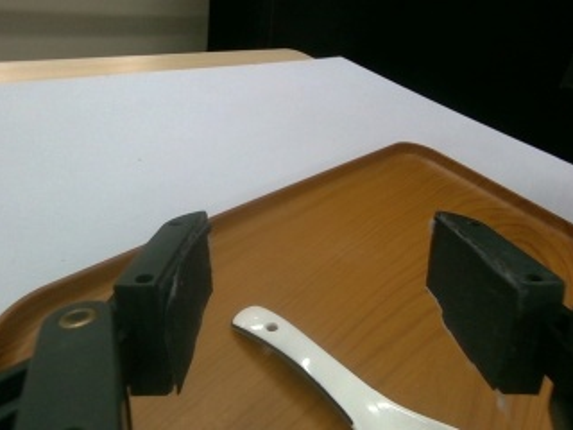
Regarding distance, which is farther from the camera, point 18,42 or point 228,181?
point 18,42

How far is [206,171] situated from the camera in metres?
0.28

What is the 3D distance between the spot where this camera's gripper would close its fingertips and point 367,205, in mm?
184

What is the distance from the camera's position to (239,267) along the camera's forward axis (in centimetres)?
20.6

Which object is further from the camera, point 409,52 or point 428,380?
point 409,52

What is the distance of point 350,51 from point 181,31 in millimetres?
701

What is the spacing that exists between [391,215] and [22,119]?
0.27m

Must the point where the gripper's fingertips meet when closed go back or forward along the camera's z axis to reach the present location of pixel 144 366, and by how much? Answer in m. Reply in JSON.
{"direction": "back", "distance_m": 0.044}

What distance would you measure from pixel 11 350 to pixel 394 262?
198 millimetres

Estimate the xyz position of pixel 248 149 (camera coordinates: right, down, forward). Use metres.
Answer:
(-0.032, -0.054, 0.318)

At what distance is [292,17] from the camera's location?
1408 mm

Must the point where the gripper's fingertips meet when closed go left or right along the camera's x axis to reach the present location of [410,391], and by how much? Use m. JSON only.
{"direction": "right", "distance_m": 0.046}

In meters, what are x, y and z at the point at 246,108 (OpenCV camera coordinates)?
(-0.040, -0.105, 0.382)

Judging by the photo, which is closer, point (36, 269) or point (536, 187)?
point (36, 269)

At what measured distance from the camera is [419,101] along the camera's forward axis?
54.5cm

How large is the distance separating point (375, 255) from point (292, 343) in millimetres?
100

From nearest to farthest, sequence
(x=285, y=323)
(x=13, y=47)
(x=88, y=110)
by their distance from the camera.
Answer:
(x=285, y=323), (x=88, y=110), (x=13, y=47)

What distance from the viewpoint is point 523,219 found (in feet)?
1.09

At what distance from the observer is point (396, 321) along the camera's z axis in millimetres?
204

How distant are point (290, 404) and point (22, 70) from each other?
0.40 meters

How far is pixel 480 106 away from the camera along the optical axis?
1.10 metres

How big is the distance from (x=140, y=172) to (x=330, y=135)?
0.632 ft

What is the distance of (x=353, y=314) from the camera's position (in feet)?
0.66

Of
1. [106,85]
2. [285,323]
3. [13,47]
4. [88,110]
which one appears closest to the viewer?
[285,323]

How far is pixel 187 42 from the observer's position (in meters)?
1.59

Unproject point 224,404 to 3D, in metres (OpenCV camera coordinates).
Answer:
(-0.024, 0.073, 0.148)

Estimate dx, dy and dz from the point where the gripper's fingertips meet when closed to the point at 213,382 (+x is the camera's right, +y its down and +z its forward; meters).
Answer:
(-0.038, 0.060, 0.041)
